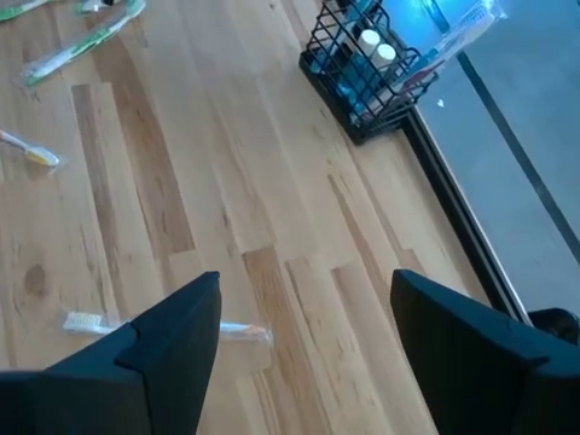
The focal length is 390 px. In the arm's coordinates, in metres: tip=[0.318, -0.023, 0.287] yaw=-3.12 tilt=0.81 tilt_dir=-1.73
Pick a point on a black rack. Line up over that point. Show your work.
Black rack: at (371, 110)
Going straight down, the gripper lands at: (229, 364)
Error right in the image ~ 0.156 m
Error up in the image ~ 0.295 m
Image right, in the arm's axes = (cos(yaw), sin(yaw)) = (cos(-3.12), sin(-3.12)) = (-1.000, -0.022)
Image up, in the arm's axes = (-sin(yaw), cos(yaw)) = (0.022, -1.000)
Move = error right * image right + error up * image up = 0.156 * (-1.000, -0.022) + 0.295 * (0.022, -1.000) = (-0.150, -0.298) m
New position = tip + move = (0.318, -0.023) + (-0.150, -0.298) = (0.168, -0.321) m
Distance to move = sqrt((-0.150)**2 + (-0.298)**2) = 0.334 m
Lined up before the move (within 0.02 m)? 0.334 >= 0.02, so no
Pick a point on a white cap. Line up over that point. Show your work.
White cap: at (369, 41)
Going straight down, the gripper lands at: (229, 364)
Error right in the image ~ 0.137 m
Error up in the image ~ 0.350 m
Image right, in the arm's axes = (cos(yaw), sin(yaw)) = (cos(-3.12), sin(-3.12)) = (-1.000, -0.022)
Image up, in the arm's axes = (-sin(yaw), cos(yaw)) = (0.022, -1.000)
Move = error right * image right + error up * image up = 0.137 * (-1.000, -0.022) + 0.350 * (0.022, -1.000) = (-0.129, -0.353) m
New position = tip + move = (0.318, -0.023) + (-0.129, -0.353) = (0.189, -0.376) m
Distance to move = sqrt((-0.129)**2 + (-0.353)**2) = 0.376 m
Lined up before the move (within 0.02 m)? 0.376 >= 0.02, so no
